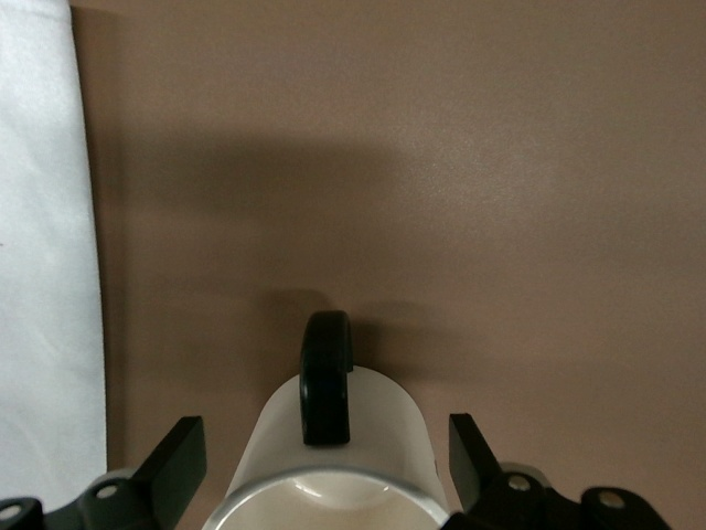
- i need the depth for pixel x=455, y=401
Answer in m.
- Looks like 0.215 m.
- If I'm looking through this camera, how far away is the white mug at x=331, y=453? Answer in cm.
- Roughly 14.0 cm.
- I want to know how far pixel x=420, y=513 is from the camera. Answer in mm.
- Roughly 191 mm.
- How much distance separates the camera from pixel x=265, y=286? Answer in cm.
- It's 20.4 cm away.
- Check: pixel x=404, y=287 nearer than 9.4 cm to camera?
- no
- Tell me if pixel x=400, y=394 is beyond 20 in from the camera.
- no
